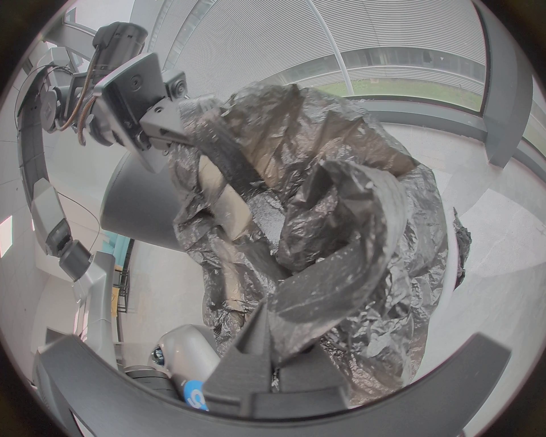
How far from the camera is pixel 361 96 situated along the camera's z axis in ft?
1.234

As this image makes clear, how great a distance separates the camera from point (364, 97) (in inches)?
14.53
